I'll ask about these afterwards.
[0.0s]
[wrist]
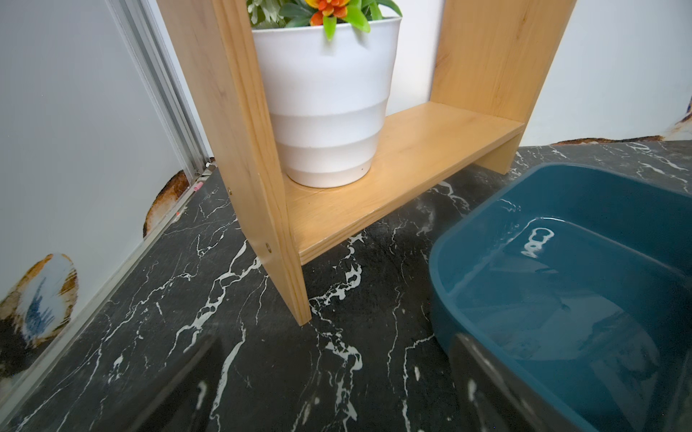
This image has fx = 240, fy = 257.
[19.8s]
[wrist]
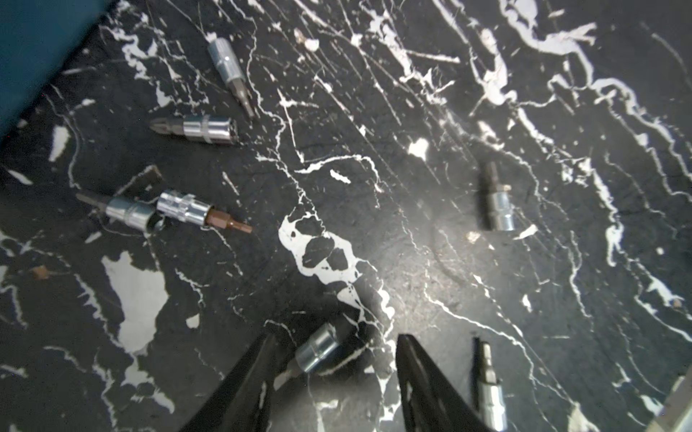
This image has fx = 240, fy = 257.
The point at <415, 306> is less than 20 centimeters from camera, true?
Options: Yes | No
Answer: Yes
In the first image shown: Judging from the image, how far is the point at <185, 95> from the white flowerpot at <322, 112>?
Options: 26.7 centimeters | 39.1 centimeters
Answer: 39.1 centimeters
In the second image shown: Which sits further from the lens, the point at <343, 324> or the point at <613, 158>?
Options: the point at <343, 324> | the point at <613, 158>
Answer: the point at <613, 158>
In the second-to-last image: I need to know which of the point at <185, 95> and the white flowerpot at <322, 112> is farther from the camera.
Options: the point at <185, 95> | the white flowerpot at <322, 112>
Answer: the point at <185, 95>
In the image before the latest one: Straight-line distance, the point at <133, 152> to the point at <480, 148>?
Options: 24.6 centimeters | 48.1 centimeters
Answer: 48.1 centimeters
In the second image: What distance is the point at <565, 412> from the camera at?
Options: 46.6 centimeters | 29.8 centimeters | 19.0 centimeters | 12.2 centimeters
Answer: 12.2 centimeters
